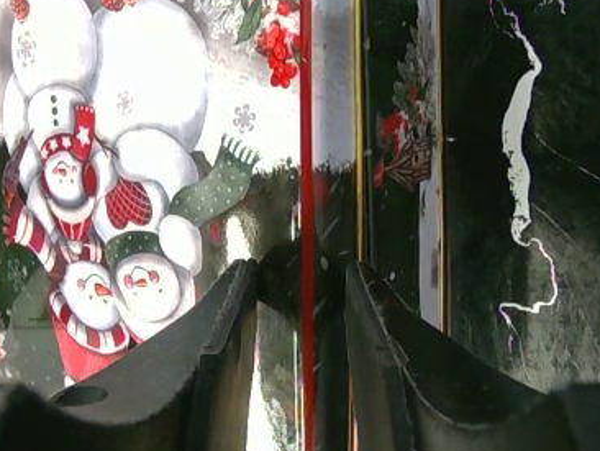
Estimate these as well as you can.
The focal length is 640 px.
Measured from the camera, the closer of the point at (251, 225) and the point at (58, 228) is the point at (251, 225).
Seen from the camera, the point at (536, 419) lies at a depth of 3.8cm.
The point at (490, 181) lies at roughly 18.2cm from the camera.
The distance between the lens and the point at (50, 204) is 19.9cm.
